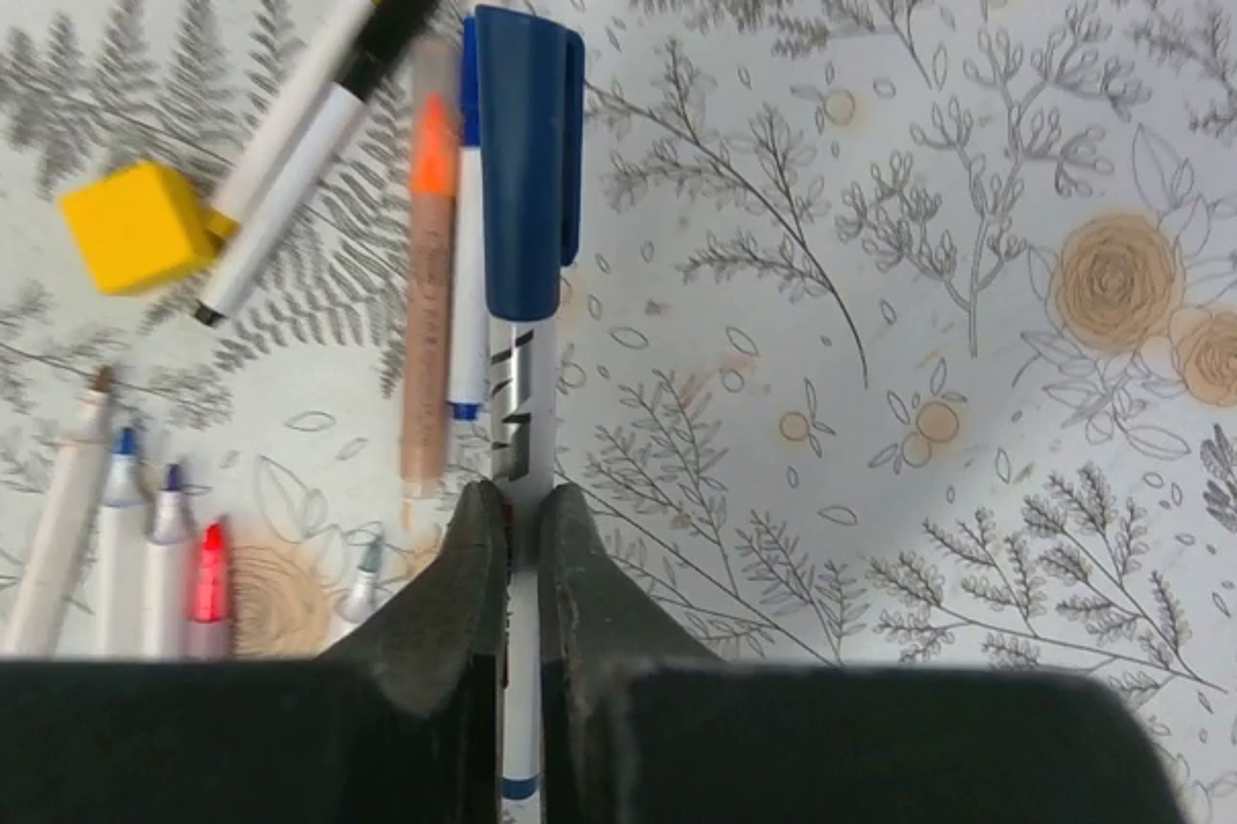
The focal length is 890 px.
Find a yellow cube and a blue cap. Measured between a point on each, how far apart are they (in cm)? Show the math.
Yellow cube: pixel (140, 219), depth ≈ 21.1 cm
Blue cap: pixel (530, 52), depth ≈ 11.3 cm
Difference in the image plane ≈ 9.3 cm
Depth difference = 21.1 − 11.3 = 9.8 cm
Straight-line distance = √(difference in the image plane² + depth difference²) = √(9.3² + 9.8²) = 13.5 cm
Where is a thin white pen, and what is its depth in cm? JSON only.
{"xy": [84, 450], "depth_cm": 23.1}
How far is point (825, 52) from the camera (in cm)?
24.3
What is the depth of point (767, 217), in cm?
24.6
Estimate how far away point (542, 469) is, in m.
0.14
